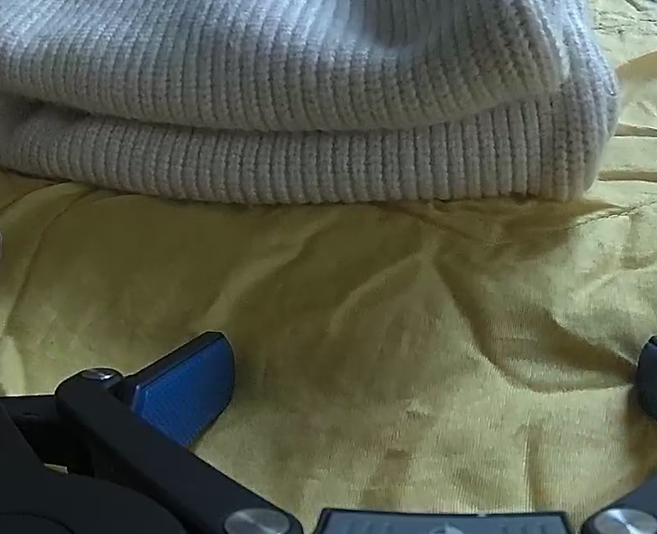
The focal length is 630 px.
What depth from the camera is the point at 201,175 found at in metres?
0.19

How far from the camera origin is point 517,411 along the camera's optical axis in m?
0.13

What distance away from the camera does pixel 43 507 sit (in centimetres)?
6.2

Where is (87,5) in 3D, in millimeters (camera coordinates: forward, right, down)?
(194, -87, -87)

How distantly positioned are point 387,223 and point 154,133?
0.259ft

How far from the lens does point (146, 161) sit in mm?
192

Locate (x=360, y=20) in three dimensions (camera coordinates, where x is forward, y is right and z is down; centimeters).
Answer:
(18.1, 0.8, -7.4)

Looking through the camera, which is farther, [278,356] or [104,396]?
[278,356]

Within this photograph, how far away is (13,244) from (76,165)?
0.03m

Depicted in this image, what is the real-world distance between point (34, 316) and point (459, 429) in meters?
0.12

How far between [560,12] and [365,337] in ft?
0.35

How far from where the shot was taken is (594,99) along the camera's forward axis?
160 millimetres

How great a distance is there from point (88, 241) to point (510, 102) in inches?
5.22

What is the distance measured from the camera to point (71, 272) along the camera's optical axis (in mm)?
179

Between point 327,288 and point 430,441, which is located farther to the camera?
point 327,288

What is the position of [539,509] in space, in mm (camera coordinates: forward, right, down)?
(114, 40, 50)

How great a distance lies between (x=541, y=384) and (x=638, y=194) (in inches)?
3.22

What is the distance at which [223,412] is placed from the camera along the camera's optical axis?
0.14 m

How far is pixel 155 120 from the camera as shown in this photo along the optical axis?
0.18 metres

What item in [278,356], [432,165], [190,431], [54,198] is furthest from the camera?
[54,198]

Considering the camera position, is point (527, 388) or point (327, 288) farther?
point (327, 288)

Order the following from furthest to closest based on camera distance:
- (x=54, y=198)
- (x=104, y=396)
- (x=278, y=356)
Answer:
(x=54, y=198) → (x=278, y=356) → (x=104, y=396)

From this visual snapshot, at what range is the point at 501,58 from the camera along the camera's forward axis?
14.1cm
